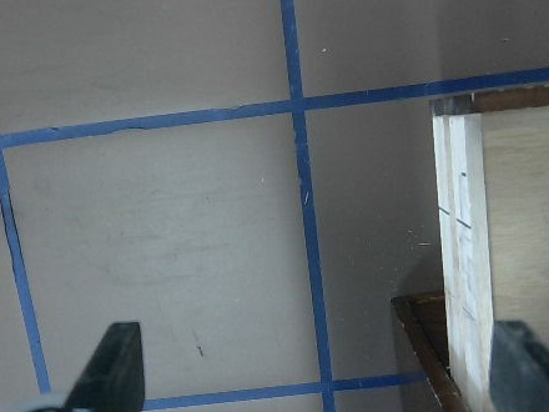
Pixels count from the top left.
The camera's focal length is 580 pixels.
Compared with the jaws, the drawer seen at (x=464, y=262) is off to the right.
Projected onto the approach axis, the distance from the fingertips to the drawer comes to 14.7 centimeters.
